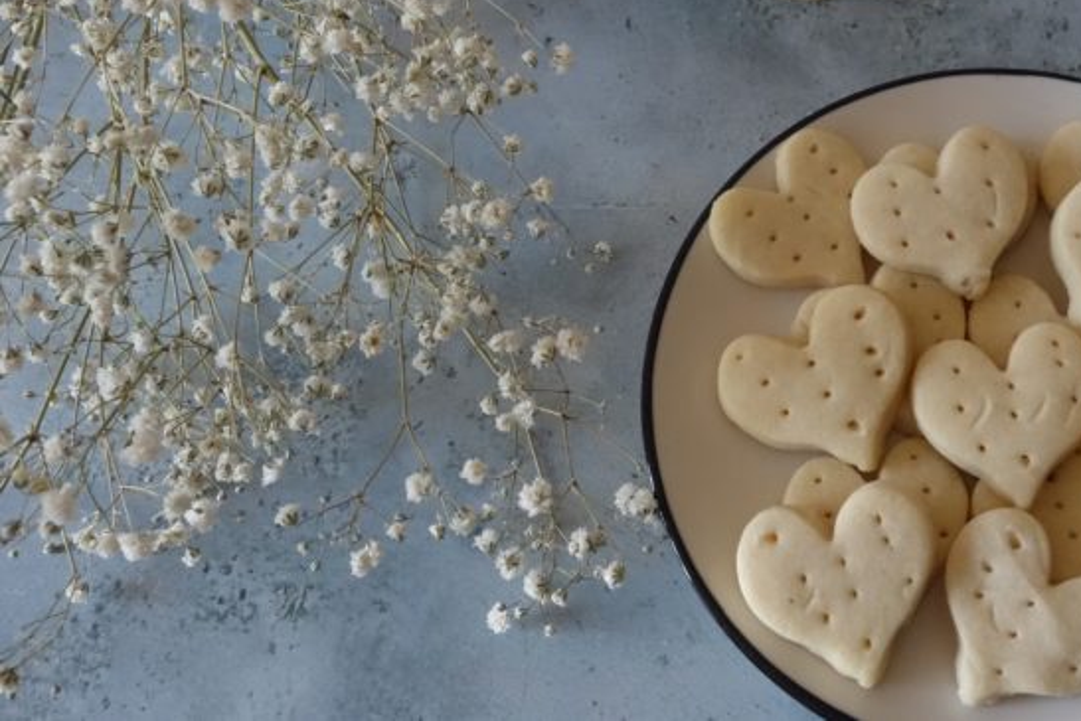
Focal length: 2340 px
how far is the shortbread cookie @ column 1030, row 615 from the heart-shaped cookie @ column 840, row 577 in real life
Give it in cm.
About 5.2 centimetres
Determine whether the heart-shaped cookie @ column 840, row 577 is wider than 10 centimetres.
No
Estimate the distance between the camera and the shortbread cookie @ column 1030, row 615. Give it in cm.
About 63.0 centimetres
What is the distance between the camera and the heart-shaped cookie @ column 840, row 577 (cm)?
About 63.4 centimetres
